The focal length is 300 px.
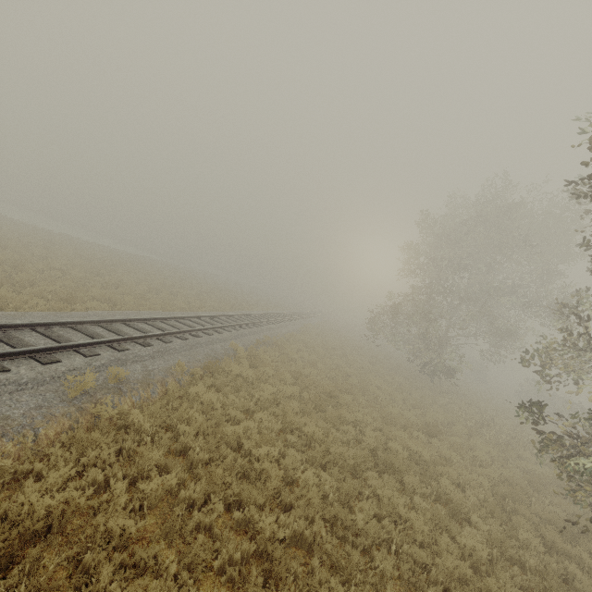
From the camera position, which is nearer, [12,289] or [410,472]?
[410,472]

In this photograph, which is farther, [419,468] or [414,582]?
[419,468]

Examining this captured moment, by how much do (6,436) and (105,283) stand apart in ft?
46.9

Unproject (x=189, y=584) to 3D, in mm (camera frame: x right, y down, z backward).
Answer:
(-1406, 3793, -3896)

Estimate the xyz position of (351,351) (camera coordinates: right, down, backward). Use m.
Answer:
(5.07, 5.07, -27.28)

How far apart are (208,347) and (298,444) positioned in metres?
6.27

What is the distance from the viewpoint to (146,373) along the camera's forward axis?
27.9 ft

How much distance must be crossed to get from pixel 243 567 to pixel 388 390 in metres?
14.8

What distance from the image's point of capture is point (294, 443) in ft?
27.3

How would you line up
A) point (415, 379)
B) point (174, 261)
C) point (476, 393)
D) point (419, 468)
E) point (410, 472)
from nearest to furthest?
point (410, 472)
point (419, 468)
point (415, 379)
point (476, 393)
point (174, 261)

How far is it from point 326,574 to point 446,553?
8.98 feet

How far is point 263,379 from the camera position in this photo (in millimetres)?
12227

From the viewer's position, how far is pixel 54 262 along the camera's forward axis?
1889 cm

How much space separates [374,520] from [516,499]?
6.90 meters

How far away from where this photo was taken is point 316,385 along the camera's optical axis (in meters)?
13.8

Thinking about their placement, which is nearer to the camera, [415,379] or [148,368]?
[148,368]

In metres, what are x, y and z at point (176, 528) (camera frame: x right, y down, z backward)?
(-1.81, 3.52, -4.47)

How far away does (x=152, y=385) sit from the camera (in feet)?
26.8

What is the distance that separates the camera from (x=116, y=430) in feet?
21.3

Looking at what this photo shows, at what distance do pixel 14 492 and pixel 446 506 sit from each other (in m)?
9.75

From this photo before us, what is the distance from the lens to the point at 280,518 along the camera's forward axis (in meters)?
5.34

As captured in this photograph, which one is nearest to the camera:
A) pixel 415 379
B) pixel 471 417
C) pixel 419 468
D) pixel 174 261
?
pixel 419 468
